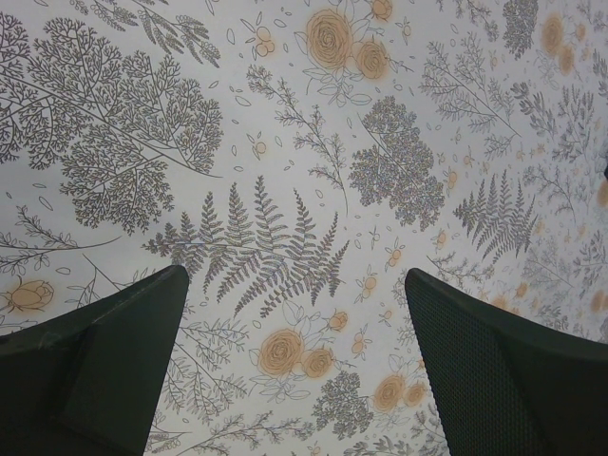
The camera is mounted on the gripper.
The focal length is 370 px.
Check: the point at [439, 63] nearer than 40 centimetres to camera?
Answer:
yes
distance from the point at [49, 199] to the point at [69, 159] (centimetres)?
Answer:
2.4 centimetres
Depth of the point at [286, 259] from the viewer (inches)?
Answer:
11.1 inches from the camera.
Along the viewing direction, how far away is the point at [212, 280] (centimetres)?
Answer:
Its depth is about 25.4 centimetres.
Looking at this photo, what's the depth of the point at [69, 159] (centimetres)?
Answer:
I'd say 19.9 centimetres.
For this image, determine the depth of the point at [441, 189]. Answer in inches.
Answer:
13.8 inches or so.
